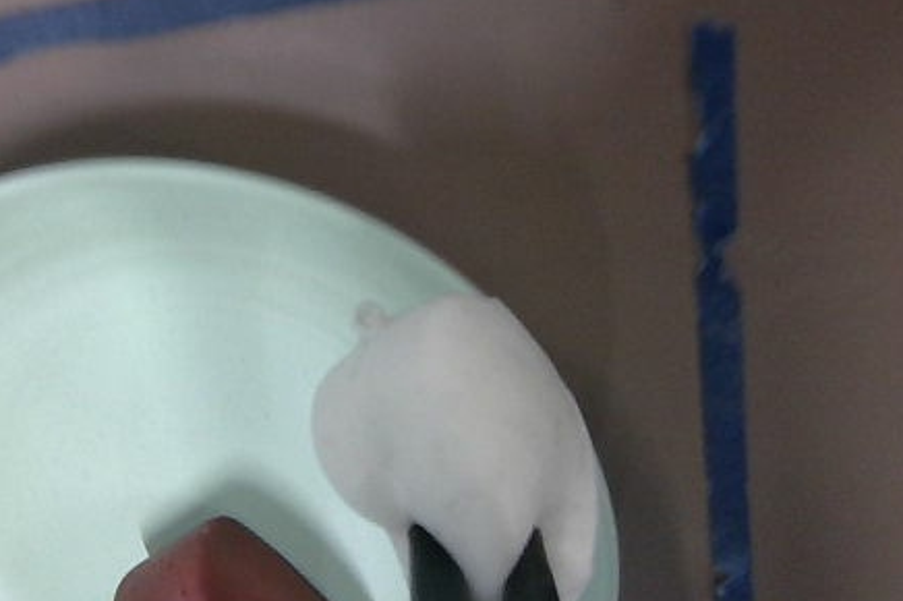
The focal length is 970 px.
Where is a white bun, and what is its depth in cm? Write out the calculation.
Location: (446, 432)
Endpoints: (361, 338), (591, 577)
Apparent size = sqrt((591 - 361)**2 + (577 - 338)**2) = 332 px
True size ~ 5.8 cm
Depth = focal length * true size / apparent size = 970 * 5.8 / 332 = 16.9 cm
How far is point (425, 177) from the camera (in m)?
0.210
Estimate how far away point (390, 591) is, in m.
0.248
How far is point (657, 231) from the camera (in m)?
0.211
